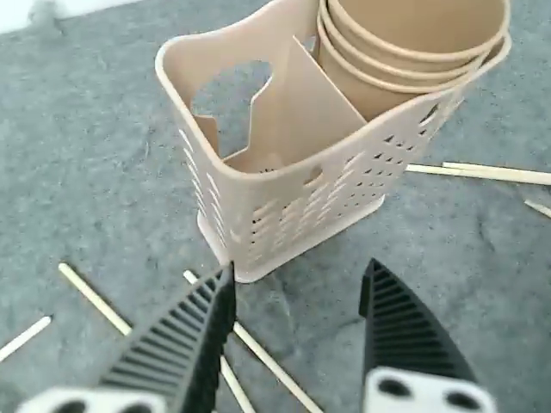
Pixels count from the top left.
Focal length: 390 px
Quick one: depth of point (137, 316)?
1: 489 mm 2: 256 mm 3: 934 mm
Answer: 2
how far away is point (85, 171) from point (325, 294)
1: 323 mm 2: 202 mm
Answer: 2
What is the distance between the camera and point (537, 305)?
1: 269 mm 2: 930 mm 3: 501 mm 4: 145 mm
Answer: 1
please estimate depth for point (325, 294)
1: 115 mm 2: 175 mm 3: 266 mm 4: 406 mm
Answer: 3
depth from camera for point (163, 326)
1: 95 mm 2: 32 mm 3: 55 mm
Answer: 1
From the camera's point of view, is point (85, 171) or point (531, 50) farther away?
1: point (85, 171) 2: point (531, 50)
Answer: 2
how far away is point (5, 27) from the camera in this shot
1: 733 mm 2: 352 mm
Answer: 2
